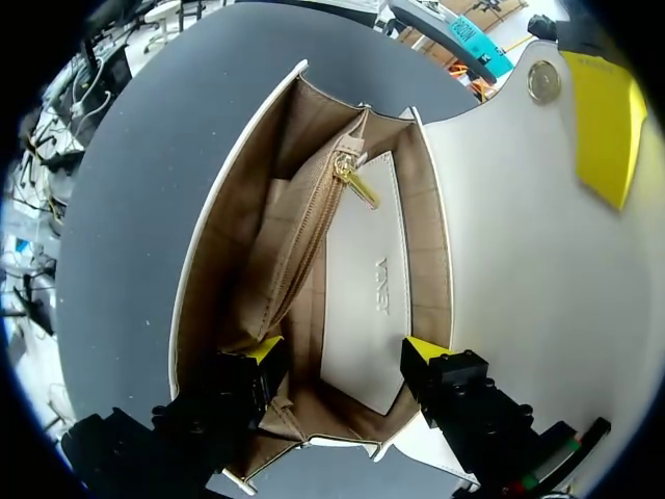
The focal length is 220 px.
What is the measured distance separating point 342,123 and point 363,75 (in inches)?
10.45

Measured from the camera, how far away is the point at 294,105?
8.0 cm

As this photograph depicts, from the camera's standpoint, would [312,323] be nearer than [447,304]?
No

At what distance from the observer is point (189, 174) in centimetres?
15.0

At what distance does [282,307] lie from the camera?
0.086 m

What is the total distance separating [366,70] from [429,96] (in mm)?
135

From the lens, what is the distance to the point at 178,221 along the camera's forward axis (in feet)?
0.472

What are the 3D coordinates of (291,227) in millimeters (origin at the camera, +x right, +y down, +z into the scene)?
(-20, -12, 82)

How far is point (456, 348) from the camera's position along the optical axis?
0.093 m

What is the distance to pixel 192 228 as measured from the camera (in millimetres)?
149

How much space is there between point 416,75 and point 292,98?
40.1cm

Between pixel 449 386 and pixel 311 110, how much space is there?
4.96 inches

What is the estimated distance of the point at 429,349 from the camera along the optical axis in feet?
0.291

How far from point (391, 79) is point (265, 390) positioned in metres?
0.414

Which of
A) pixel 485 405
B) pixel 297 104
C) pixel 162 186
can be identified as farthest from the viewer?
pixel 162 186

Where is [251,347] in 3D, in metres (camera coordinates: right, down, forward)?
(-0.042, 0.041, 0.089)

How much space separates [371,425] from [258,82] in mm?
334

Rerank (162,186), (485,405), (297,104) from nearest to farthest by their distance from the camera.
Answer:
(485,405) → (297,104) → (162,186)

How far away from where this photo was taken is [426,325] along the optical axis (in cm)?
10.3

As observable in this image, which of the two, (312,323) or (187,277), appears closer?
(187,277)

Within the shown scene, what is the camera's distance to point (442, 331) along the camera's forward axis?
3.85 inches

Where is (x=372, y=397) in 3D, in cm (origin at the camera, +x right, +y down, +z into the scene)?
(1.7, 8.4, 11.3)
